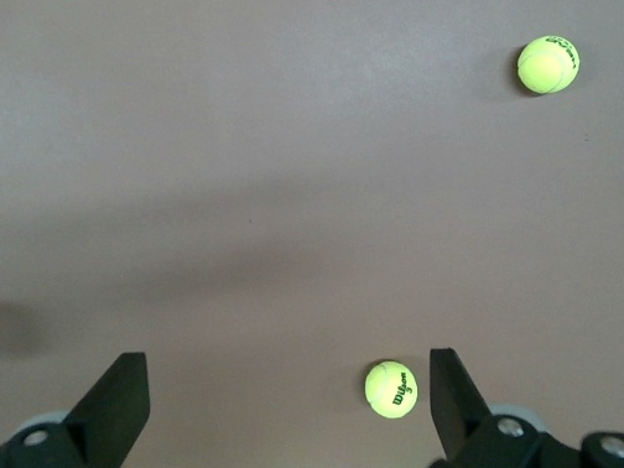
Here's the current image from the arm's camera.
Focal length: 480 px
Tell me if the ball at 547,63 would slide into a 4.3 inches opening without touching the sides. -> yes
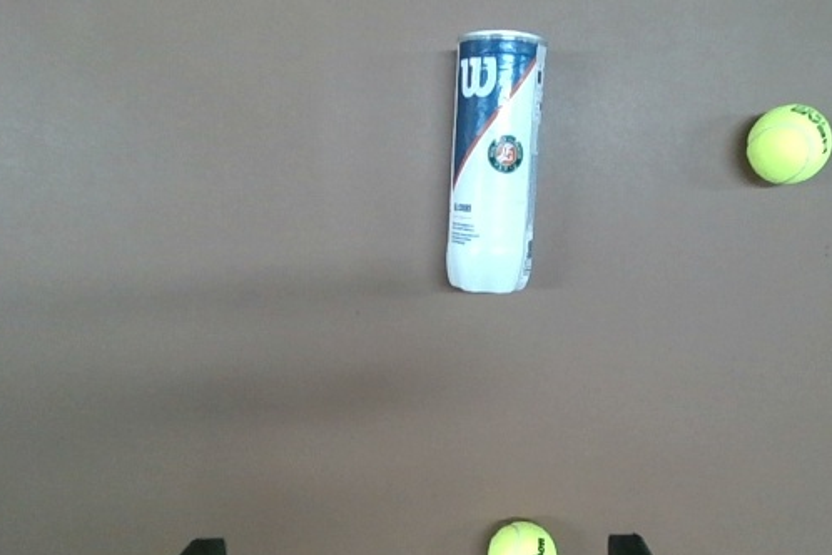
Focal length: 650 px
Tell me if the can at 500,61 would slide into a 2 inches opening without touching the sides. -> no
